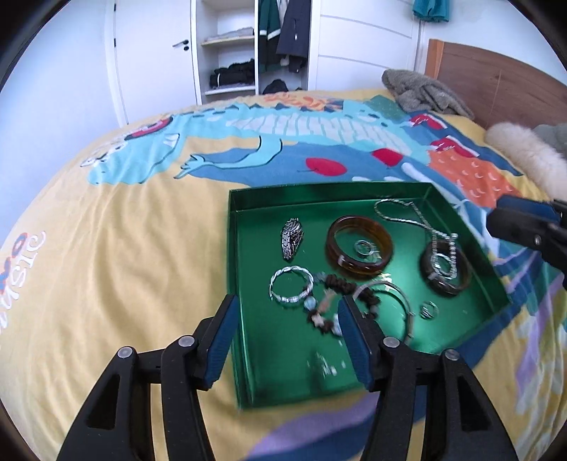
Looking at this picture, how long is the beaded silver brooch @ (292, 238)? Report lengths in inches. roughly 1.8 inches
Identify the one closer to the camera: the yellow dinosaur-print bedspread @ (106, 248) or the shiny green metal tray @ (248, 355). the shiny green metal tray
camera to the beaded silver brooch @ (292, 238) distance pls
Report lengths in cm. roughly 22.3 centimetres
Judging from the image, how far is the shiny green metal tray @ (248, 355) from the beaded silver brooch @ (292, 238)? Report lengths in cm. roughly 12.1 centimetres
